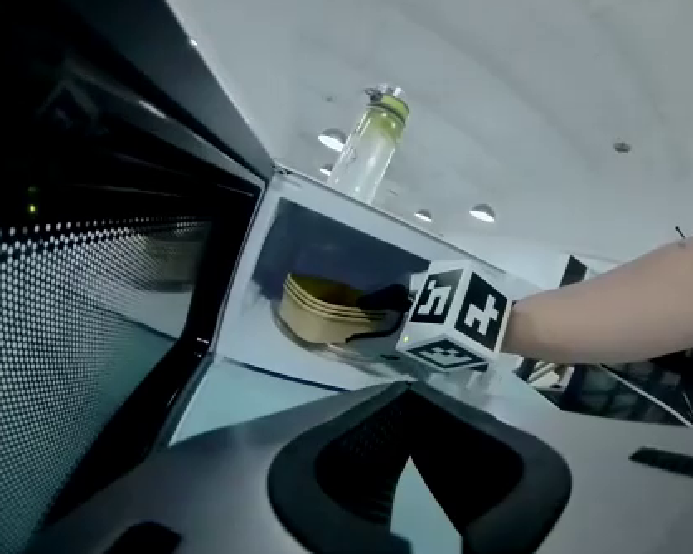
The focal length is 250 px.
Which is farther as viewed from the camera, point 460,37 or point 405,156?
point 405,156

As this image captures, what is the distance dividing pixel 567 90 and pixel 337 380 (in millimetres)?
3711

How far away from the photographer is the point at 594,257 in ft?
10.666

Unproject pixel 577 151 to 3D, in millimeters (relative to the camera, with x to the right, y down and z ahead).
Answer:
(3336, -1879, 2433)

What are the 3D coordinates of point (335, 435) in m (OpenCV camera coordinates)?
(-0.005, 0.047, 0.070)

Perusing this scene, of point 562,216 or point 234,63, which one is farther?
point 562,216

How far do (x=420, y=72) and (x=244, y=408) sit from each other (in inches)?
157.93

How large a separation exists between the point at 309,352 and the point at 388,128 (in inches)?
12.83

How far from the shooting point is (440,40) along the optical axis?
82.94 inches

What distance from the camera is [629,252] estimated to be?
2538 mm

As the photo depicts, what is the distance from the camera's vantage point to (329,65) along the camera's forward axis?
10.761ft

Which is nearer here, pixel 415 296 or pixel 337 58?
pixel 415 296

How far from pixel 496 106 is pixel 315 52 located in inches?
111.79

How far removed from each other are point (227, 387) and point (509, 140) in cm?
451.2

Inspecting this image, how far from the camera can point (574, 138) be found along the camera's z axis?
2280mm

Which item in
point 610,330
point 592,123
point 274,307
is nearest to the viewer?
point 610,330

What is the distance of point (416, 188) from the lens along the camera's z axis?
5843 mm

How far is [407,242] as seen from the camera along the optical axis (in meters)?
0.295

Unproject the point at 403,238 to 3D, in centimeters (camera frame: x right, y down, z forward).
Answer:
(6.8, -4.7, 29.3)

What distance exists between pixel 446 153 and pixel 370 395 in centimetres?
516.1

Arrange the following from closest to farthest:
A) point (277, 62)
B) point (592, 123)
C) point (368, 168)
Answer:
point (368, 168), point (592, 123), point (277, 62)

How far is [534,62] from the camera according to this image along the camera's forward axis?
1696 mm

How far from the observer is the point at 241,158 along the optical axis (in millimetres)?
139
